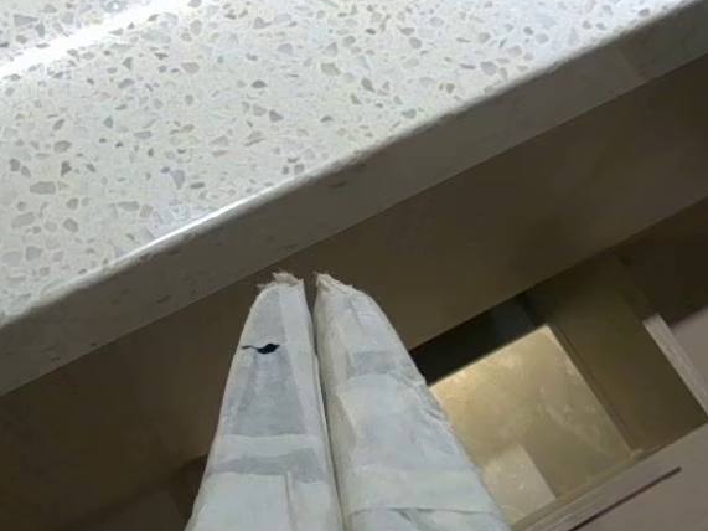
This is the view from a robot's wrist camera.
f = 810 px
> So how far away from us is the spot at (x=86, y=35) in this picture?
20.7 centimetres.
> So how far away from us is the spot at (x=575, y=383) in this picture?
83.2 centimetres.
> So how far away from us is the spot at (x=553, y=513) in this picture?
73.7 centimetres.
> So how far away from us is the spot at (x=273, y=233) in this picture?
20.9 centimetres.
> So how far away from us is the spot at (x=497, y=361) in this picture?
83.1 centimetres.
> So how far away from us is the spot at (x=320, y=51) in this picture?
21.4 centimetres.
